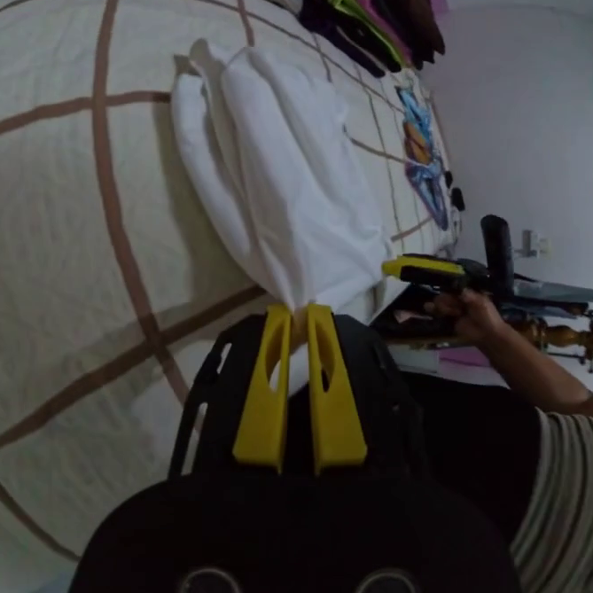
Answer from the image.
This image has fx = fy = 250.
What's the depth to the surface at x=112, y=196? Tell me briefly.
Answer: Maybe 16.8 centimeters.
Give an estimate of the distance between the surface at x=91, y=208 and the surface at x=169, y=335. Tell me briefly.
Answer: Approximately 13.2 centimeters.
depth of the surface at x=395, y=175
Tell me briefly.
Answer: It's roughly 67.0 centimeters from the lens.
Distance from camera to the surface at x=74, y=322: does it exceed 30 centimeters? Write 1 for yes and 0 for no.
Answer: 0
